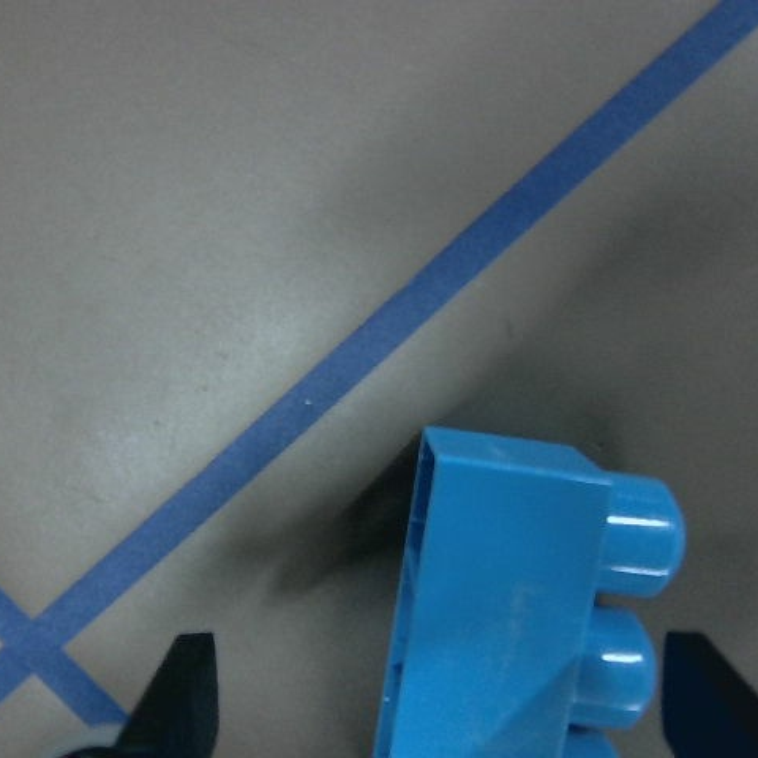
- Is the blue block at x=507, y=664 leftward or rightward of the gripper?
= right
